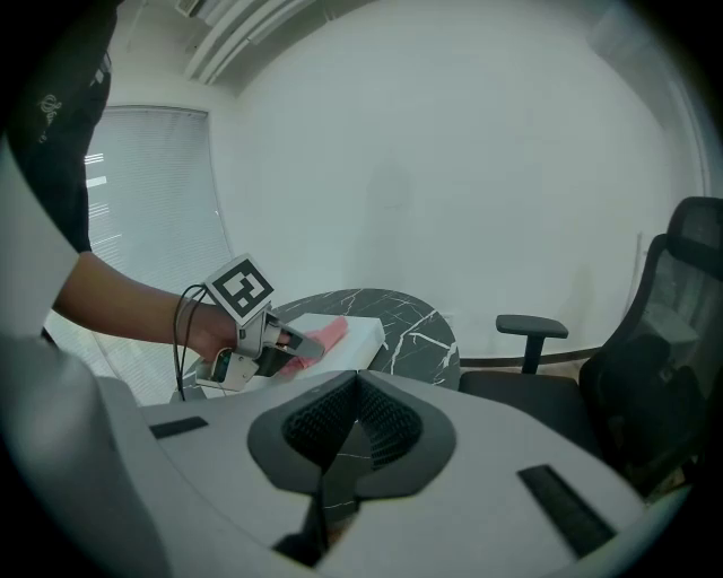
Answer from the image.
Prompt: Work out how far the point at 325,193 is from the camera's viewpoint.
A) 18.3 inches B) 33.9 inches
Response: B

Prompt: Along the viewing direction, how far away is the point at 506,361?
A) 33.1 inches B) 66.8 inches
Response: A

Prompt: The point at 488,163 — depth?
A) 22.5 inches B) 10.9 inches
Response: A

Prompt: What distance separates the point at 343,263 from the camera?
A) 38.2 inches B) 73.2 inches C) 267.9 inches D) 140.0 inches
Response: A

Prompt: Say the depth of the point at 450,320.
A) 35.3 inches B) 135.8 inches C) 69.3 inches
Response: A

